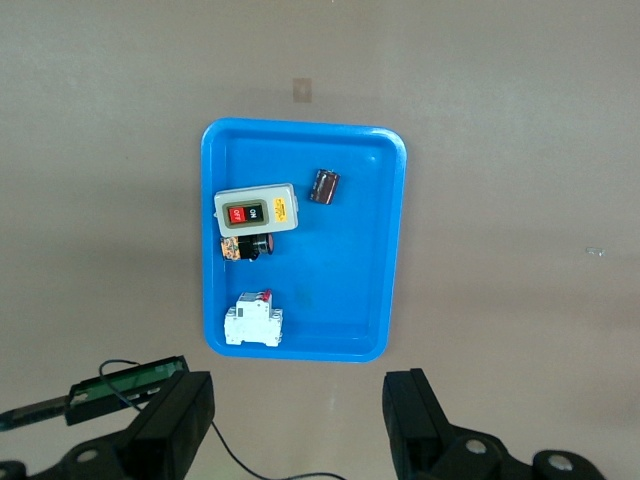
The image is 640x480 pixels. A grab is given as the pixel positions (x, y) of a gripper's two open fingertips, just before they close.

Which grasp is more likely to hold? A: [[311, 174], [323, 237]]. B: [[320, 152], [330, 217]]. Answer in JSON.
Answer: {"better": "B", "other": "slips"}

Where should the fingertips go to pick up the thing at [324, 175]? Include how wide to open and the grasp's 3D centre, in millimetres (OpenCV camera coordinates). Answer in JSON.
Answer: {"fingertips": [[307, 180], [342, 191]], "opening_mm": 49, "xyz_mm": [2, -79, 528]}

